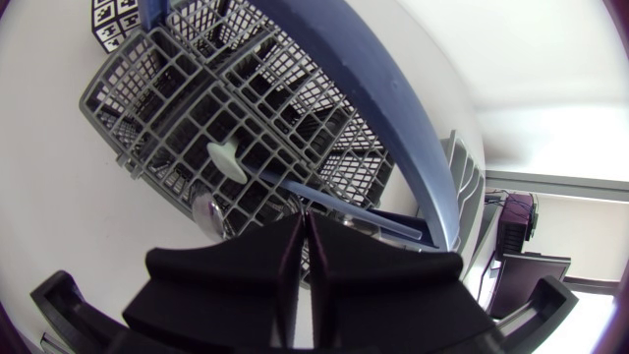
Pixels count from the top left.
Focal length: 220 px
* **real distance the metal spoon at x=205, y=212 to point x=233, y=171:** 29 mm
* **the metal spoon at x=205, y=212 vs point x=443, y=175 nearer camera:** Point x=443, y=175
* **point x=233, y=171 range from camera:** 126 mm
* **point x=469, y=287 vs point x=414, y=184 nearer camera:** Point x=414, y=184
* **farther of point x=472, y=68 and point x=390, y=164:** Point x=472, y=68
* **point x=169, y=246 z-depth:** 207 mm
